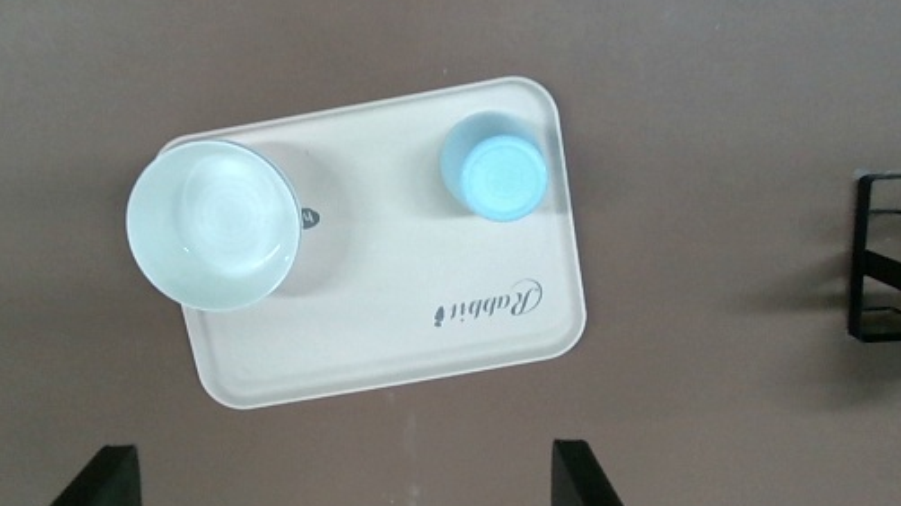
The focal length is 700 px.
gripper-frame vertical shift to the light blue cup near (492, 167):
55 mm up
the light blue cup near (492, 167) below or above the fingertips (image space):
Above
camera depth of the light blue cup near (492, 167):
417 mm
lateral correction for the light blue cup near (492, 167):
Right
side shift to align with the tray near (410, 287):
23 mm right
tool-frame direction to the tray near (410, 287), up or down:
Down
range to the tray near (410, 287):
541 mm
